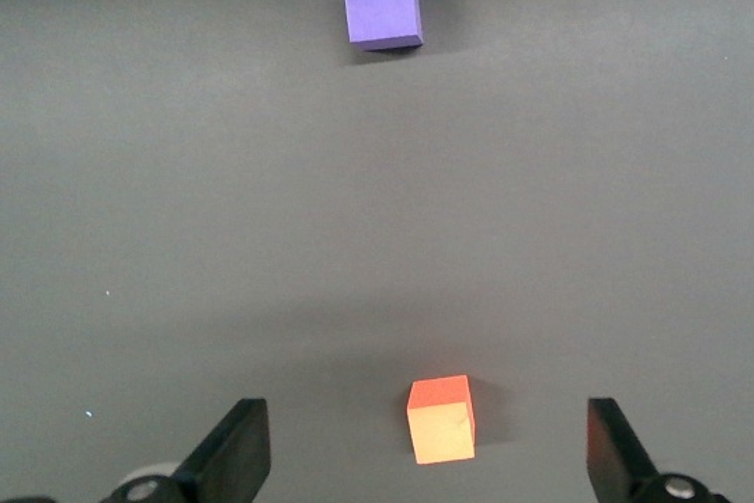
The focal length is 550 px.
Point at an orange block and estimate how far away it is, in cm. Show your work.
Pixel: (442, 420)
Opposite edges: (435, 378), (446, 461)
Size in the image = sqrt((446 - 435)^2 + (461 - 378)^2) = 84 px
Physical size ≈ 8.6 cm
Depth = focal length * physical size / size in the image = 550 * 8.6 / 84 = 56.3 cm
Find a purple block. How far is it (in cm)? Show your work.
Pixel: (381, 4)
Opposite edges: (346, 13), (419, 4)
Size in the image = sqrt((419 - 346)^2 + (13 - 4)^2) = 74 px
Physical size ≈ 6.5 cm
Depth = focal length * physical size / size in the image = 550 * 6.5 / 74 = 48.3 cm
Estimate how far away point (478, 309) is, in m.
0.584
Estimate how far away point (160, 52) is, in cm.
55.1
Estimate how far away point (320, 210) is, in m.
0.572
